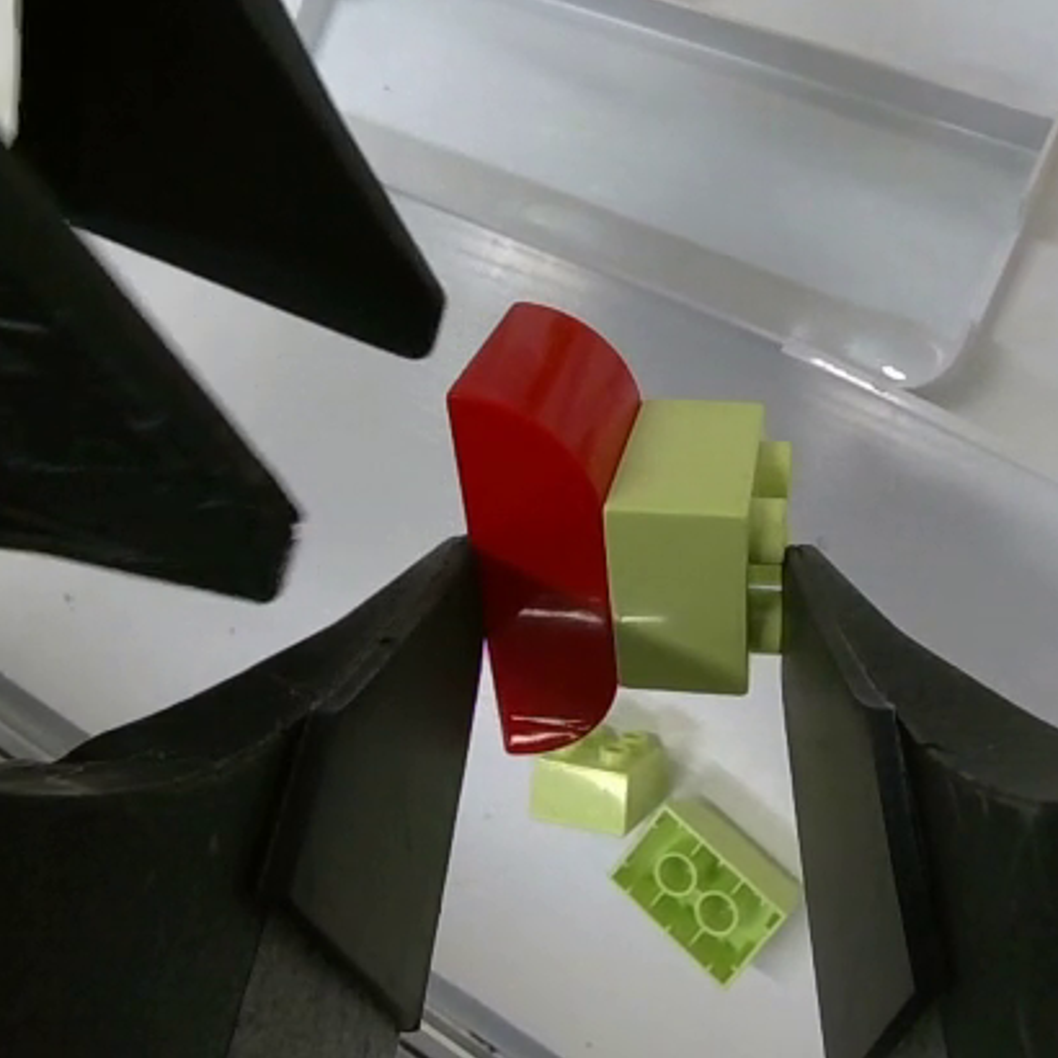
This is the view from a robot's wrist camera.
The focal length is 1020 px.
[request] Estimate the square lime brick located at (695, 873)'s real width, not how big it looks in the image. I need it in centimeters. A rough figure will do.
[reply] 5 cm
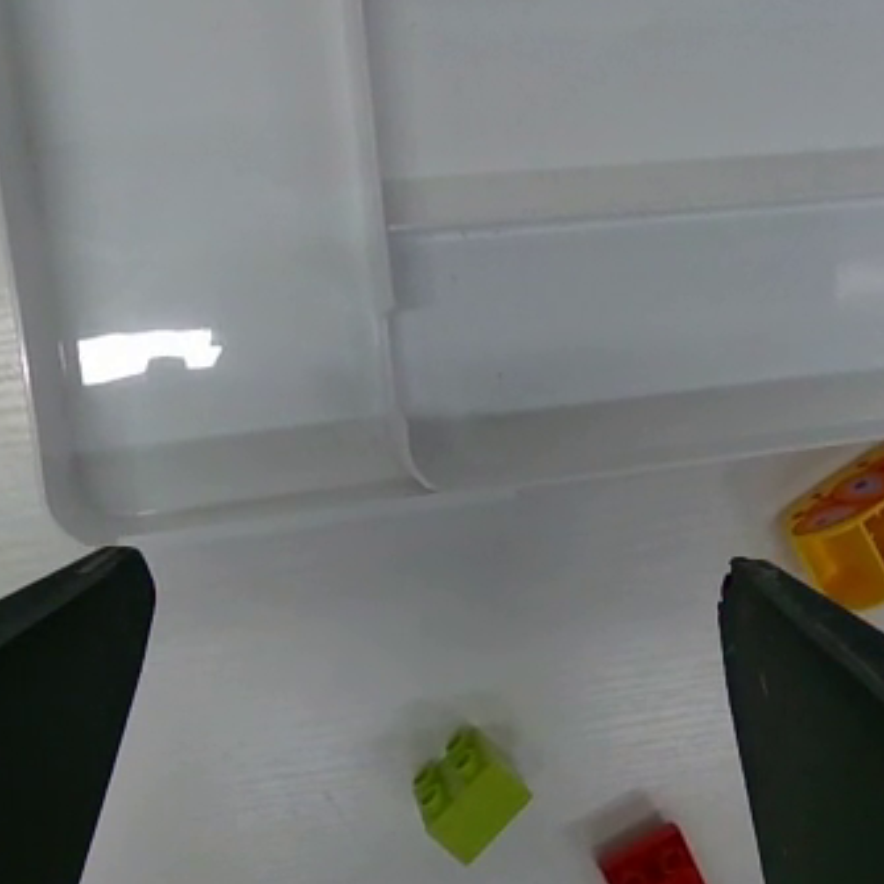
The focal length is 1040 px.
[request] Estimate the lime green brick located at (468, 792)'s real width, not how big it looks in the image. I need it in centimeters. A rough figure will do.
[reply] 3 cm
